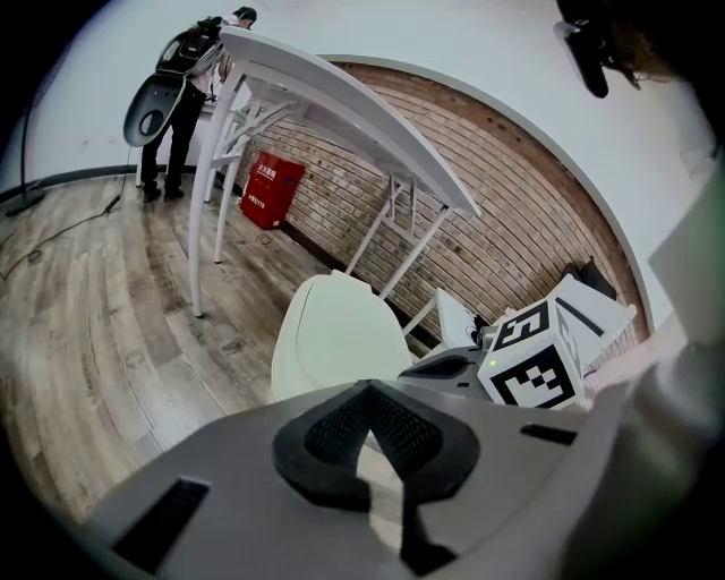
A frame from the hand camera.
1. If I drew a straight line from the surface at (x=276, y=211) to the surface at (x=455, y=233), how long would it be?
The direct distance between the surface at (x=276, y=211) and the surface at (x=455, y=233) works out to 48.8 inches.
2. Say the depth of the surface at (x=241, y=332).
The depth of the surface at (x=241, y=332) is 20.9 inches.
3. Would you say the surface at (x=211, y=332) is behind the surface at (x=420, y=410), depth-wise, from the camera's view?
yes
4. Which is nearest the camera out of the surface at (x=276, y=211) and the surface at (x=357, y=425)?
Between the surface at (x=276, y=211) and the surface at (x=357, y=425), the lens is nearest to the surface at (x=357, y=425).
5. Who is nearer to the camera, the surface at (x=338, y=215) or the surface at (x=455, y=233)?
Measured from the camera, the closer of the surface at (x=338, y=215) and the surface at (x=455, y=233) is the surface at (x=455, y=233).
